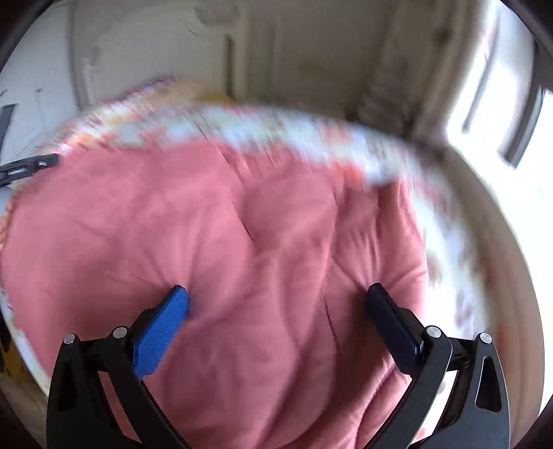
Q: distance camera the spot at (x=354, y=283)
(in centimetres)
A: Looks like 13 centimetres.
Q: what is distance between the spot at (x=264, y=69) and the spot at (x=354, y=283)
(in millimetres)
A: approx 1096 millimetres
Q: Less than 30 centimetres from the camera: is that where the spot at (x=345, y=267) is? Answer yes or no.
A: Yes.
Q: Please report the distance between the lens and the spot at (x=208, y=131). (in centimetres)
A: Roughly 33 centimetres.
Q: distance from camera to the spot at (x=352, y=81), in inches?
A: Estimated at 31 inches.
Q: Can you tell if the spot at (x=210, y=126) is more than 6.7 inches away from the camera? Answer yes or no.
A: Yes.
